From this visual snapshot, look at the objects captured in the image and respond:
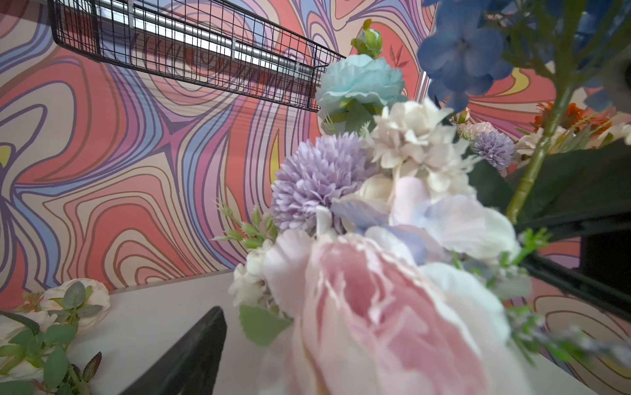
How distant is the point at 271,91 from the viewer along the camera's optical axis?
20.18 inches

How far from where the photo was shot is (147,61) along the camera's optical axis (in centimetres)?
39.1

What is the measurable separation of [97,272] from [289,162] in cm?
55.8

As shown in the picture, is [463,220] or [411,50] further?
[411,50]

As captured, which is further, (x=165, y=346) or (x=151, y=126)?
(x=151, y=126)

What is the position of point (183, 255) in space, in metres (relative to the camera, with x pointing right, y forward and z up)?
(-0.307, 0.504, -0.130)

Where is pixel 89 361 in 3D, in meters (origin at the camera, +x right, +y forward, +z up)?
(-0.320, 0.308, -0.218)

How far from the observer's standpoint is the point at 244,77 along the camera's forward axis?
1.568ft

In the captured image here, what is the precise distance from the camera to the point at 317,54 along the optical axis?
53.8 centimetres

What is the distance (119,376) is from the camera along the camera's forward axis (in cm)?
29.6

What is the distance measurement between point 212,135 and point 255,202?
17.7 centimetres

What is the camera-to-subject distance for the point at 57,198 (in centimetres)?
37.8

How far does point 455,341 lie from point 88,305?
0.509 metres

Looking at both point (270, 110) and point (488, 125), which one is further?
point (270, 110)

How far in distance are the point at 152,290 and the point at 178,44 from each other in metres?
0.443

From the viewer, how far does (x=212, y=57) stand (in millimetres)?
438

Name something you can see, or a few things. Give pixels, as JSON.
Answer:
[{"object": "pink bloom", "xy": [375, 325]}]

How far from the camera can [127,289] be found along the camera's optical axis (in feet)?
1.484
